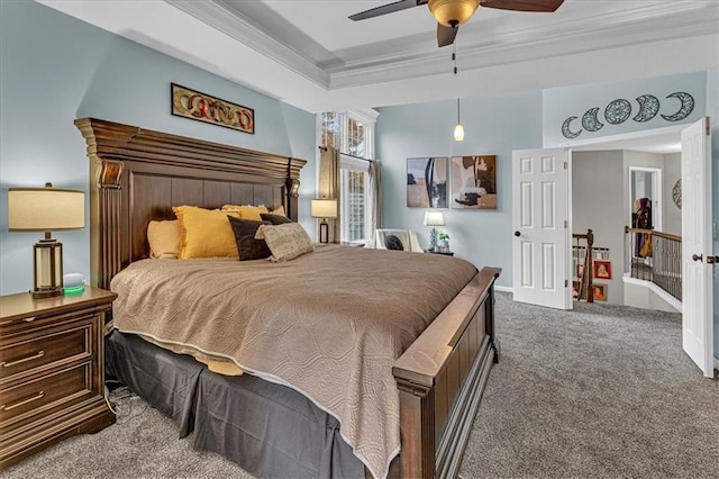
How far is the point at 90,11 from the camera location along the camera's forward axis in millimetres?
2521

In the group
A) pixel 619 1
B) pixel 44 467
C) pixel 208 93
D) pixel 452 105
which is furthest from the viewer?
pixel 452 105

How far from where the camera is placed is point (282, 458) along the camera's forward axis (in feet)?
5.57

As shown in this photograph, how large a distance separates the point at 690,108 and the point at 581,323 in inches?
102

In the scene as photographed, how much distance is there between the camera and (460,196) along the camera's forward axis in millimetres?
6359

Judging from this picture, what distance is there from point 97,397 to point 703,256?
14.1 feet

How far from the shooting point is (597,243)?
24.6 feet

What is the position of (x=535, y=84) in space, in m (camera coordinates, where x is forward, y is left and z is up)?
(3.75, -1.73, 1.52)

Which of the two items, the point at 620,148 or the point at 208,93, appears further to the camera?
the point at 620,148

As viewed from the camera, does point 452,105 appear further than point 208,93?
Yes

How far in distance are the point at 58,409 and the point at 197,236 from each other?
51.5 inches

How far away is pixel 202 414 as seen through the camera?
2027 mm

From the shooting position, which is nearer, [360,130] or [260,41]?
[260,41]

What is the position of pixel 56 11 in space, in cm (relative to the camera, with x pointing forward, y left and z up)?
(250, 198, 149)

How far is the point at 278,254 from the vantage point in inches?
111

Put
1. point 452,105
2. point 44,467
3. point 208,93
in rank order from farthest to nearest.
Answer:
point 452,105 > point 208,93 > point 44,467

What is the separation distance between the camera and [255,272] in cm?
231

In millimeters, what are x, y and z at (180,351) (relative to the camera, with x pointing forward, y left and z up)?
(2084, 979, -611)

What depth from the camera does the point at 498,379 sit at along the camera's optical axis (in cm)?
284

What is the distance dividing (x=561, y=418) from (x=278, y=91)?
3.86m

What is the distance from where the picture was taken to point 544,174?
16.8 feet

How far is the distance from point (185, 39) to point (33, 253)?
1833 mm

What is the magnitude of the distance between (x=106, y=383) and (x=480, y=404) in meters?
2.55
